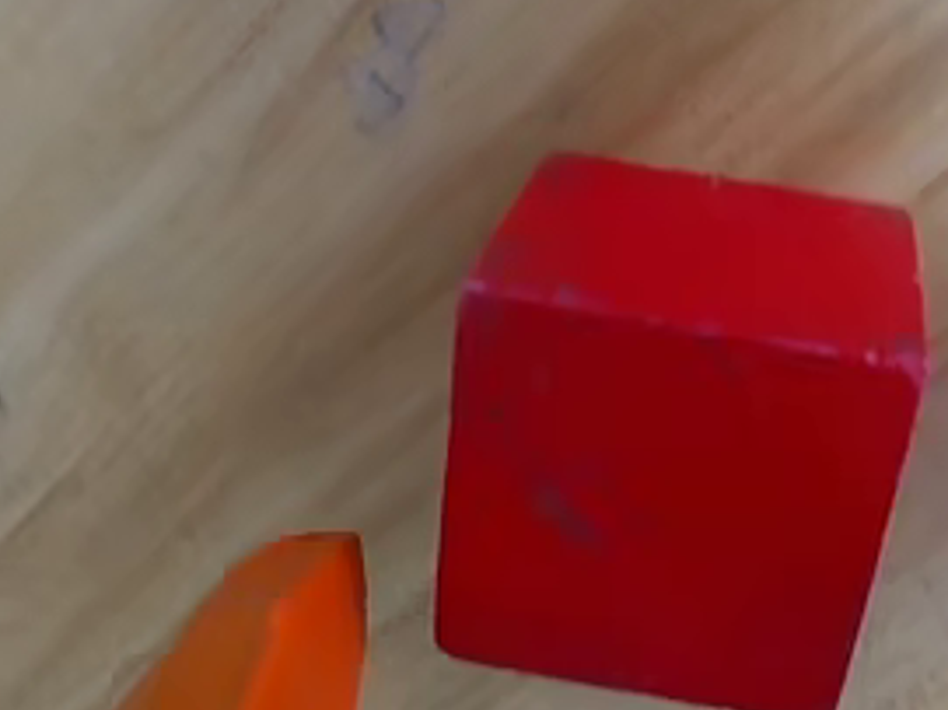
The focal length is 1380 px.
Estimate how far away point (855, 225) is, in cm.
14.0
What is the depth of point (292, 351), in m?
0.167
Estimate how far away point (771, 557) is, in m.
0.124
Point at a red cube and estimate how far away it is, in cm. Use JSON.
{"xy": [690, 355], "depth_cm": 11.5}
